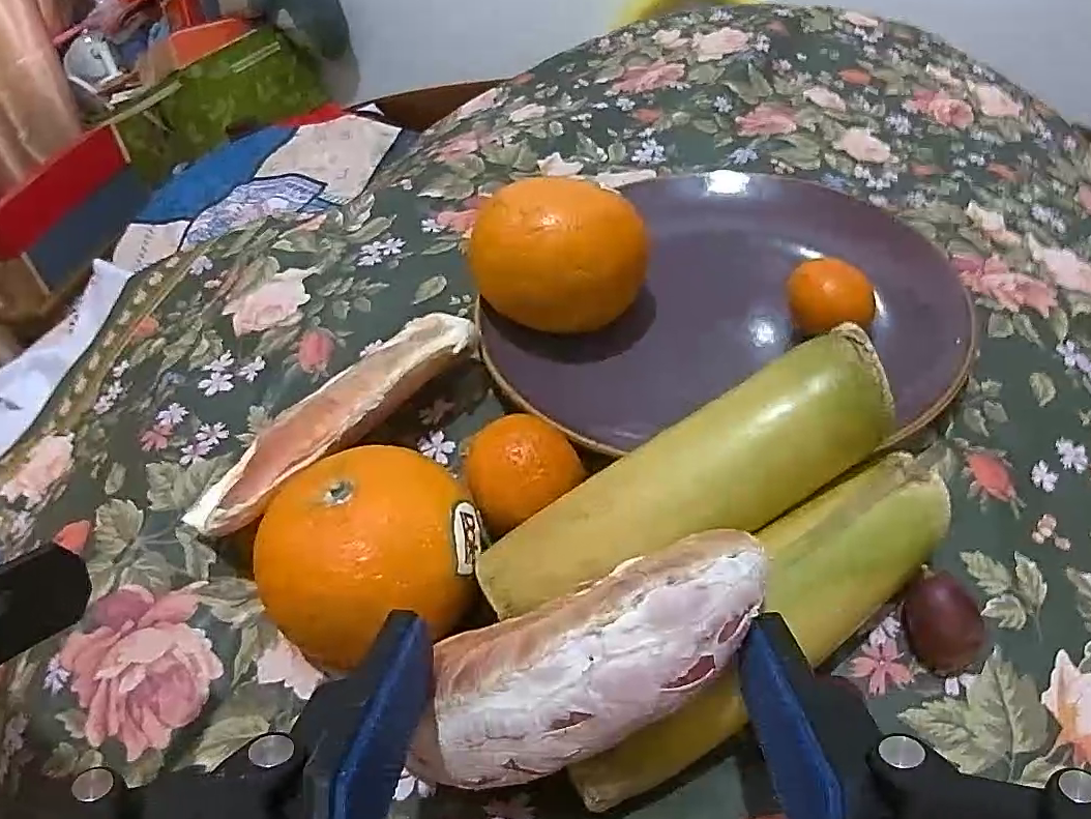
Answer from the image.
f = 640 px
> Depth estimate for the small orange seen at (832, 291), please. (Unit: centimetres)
~20.8 cm
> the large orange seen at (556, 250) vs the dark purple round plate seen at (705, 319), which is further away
the dark purple round plate
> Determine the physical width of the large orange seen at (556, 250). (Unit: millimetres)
~65 mm
